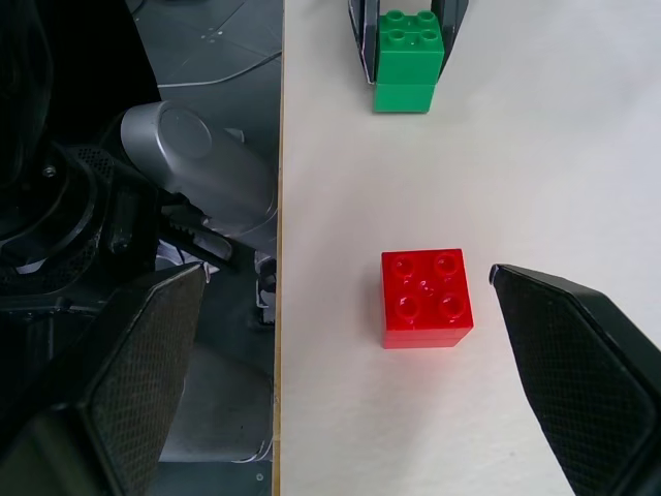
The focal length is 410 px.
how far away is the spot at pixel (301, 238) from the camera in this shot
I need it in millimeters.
203 millimeters
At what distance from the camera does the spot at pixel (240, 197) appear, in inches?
17.6 inches
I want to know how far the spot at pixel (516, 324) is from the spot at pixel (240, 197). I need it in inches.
15.3 inches
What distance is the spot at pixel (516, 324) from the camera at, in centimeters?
8.9 centimeters
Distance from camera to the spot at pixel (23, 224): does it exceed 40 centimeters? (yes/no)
No
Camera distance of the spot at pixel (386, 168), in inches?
8.6 inches
